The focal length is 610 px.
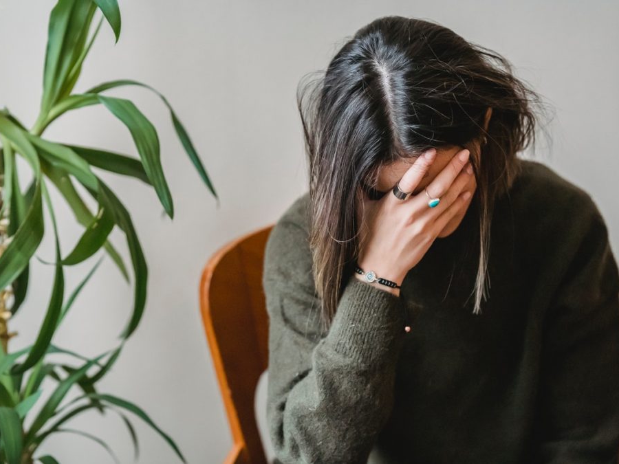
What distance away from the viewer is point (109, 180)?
1.09 m

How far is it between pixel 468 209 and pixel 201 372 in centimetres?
70

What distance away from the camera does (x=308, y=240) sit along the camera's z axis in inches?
31.5

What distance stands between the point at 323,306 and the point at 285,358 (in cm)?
9

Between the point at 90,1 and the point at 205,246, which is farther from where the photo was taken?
the point at 205,246

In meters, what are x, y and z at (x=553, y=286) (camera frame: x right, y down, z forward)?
(0.32, 0.07, 0.81)

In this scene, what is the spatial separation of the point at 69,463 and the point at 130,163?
74cm

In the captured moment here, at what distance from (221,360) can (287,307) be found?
0.16 m

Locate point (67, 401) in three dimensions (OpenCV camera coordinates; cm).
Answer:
(-48, 34, 122)

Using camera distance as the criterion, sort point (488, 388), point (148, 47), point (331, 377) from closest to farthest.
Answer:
point (331, 377), point (488, 388), point (148, 47)

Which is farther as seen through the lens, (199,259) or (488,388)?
(199,259)

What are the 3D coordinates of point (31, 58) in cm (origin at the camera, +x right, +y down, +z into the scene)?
(-45, -28, 98)

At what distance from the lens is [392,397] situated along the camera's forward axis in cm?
76

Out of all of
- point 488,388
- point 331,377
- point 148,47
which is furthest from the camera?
point 148,47

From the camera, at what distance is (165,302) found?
1172 mm

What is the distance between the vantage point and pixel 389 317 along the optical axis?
72 centimetres

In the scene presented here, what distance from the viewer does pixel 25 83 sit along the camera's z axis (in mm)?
997

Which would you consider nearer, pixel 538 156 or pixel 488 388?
pixel 488 388

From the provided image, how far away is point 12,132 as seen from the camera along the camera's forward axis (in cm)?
72

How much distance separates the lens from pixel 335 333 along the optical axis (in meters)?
0.72

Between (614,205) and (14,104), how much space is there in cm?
104

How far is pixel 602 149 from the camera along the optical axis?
1.05 metres

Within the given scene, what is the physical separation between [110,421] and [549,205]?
3.07 feet
